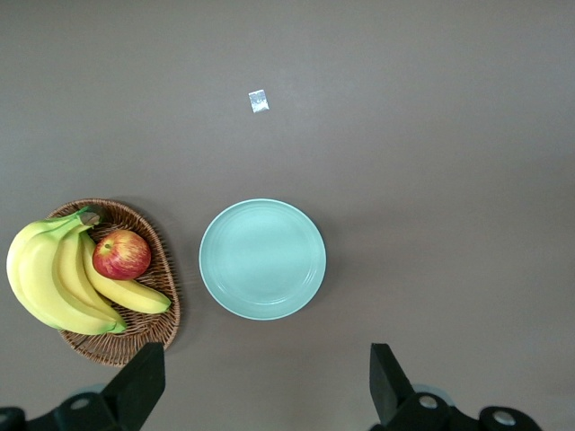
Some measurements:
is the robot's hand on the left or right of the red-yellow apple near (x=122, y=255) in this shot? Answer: Right
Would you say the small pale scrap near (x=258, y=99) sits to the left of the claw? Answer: Yes
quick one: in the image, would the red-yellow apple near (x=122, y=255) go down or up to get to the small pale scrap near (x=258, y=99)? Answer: Up
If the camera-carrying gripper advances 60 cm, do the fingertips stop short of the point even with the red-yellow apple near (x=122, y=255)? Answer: No
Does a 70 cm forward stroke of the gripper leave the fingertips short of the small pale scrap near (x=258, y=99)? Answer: No
